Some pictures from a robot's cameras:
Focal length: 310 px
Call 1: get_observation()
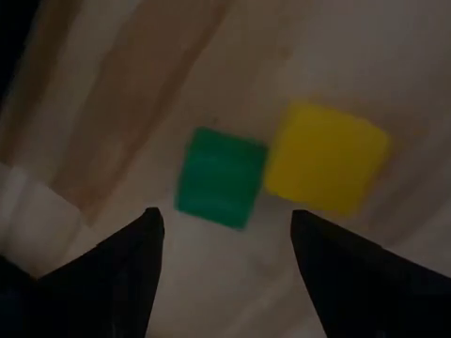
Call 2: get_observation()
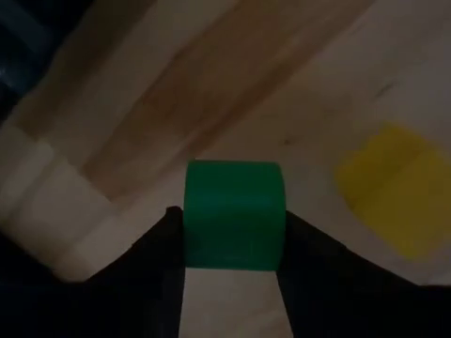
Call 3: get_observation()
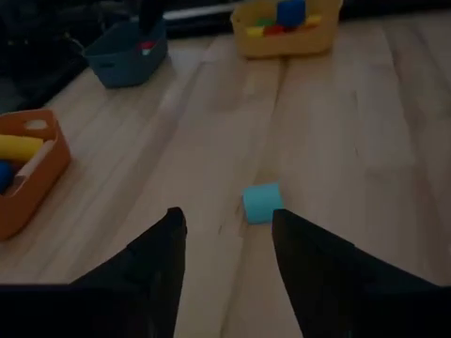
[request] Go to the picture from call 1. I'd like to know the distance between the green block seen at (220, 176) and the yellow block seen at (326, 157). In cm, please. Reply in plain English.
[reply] Roughly 3.8cm.
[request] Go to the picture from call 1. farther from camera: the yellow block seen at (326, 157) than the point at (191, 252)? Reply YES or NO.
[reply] NO.
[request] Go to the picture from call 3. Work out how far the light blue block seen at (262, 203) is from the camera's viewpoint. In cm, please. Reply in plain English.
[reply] It's 24.5cm away.
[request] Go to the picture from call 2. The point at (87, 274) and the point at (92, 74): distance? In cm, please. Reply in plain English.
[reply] About 10.0cm, straight-line.
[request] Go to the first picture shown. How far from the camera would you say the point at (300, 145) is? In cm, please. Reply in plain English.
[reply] Roughly 9.3cm from the viewpoint.
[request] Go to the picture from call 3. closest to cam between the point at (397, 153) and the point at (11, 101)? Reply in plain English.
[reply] The point at (397, 153).
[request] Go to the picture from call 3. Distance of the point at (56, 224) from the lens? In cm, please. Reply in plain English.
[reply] The camera is 28.5cm from the point at (56, 224).
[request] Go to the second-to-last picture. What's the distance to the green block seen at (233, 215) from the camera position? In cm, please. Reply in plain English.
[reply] It's roughly 8.8cm from the lens.
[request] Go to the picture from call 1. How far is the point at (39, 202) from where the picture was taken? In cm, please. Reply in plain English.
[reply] It's 14.5cm away.
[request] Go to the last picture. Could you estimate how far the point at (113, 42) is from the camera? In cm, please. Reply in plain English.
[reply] Around 54.7cm.
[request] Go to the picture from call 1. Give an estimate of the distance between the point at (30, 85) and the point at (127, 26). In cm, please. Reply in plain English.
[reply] About 5.2cm, straight-line.
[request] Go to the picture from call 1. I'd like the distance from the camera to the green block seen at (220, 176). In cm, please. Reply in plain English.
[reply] Its depth is about 11.1cm.
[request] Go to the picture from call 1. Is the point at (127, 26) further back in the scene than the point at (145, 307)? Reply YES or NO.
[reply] YES.
